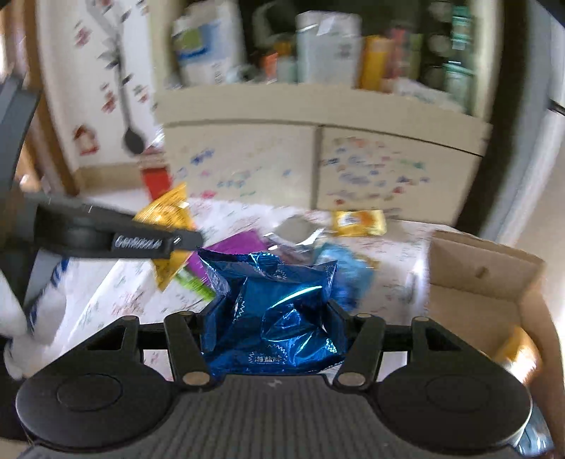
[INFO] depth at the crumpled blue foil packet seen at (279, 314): 123 millimeters
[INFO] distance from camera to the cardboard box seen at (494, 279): 243 millimeters
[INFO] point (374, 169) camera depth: 368 millimeters
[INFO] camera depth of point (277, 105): 334 millimeters
